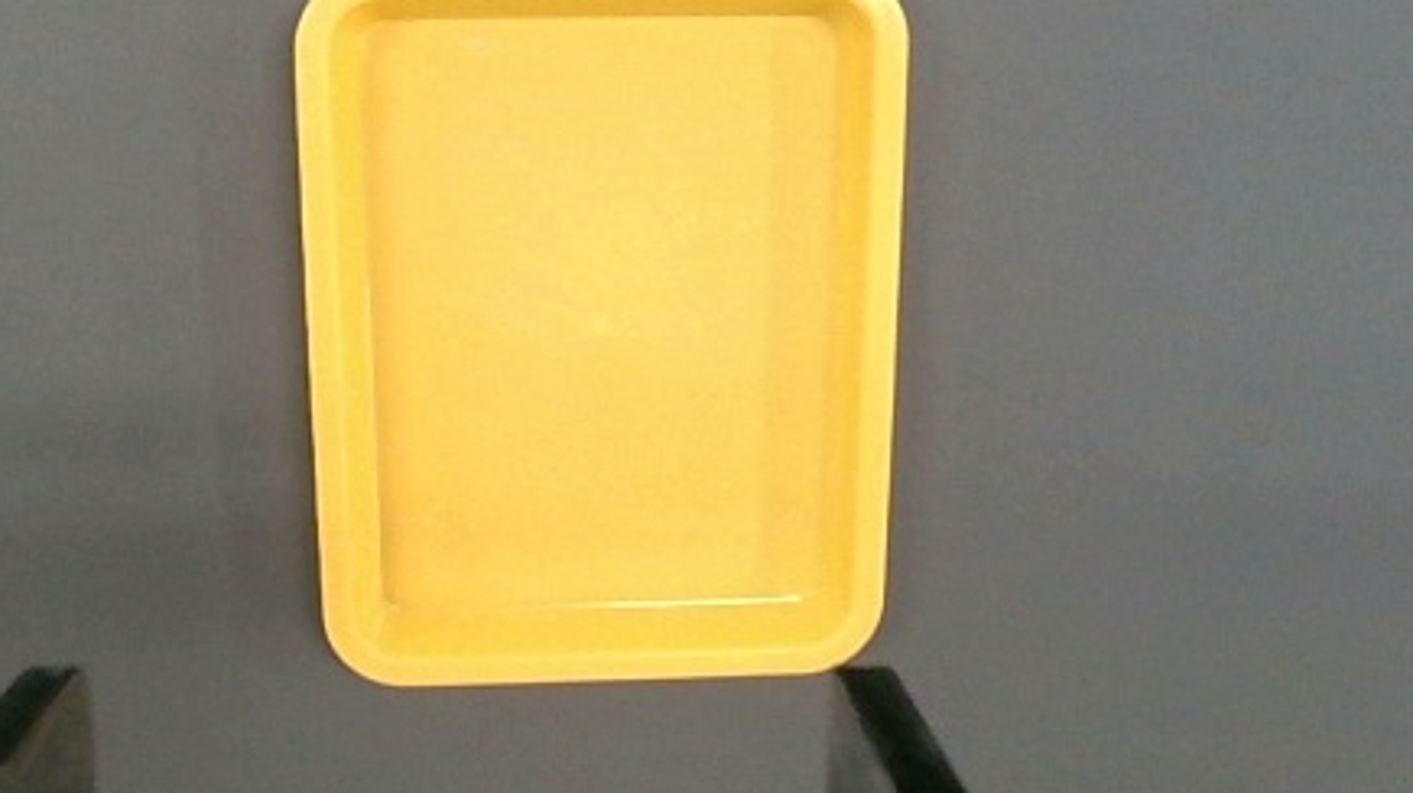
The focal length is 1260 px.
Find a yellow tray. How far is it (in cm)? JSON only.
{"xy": [599, 190], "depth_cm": 57.9}
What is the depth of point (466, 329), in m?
0.590
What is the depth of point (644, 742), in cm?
63.8
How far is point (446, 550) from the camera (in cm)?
61.1
